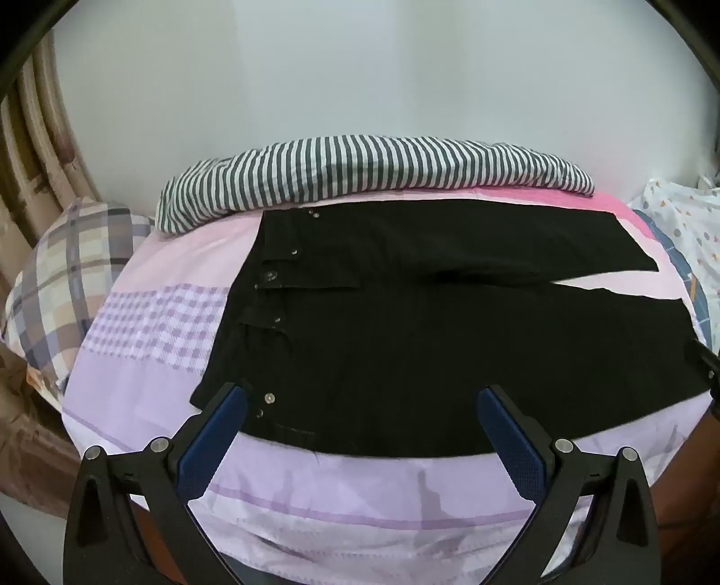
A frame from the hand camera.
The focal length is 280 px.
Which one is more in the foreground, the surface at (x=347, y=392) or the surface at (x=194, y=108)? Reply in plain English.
The surface at (x=347, y=392) and the surface at (x=194, y=108) differ in depth, and the closer of them is the surface at (x=347, y=392).
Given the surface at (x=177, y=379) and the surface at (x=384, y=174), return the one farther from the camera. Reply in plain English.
Of the surface at (x=177, y=379) and the surface at (x=384, y=174), the one sitting further away is the surface at (x=384, y=174).
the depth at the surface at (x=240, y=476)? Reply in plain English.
Seen from the camera, the surface at (x=240, y=476) lies at a depth of 19.7 cm.
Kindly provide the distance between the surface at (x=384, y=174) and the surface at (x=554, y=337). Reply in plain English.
distance from the surface at (x=384, y=174) to the surface at (x=554, y=337) is roughly 38.0 cm
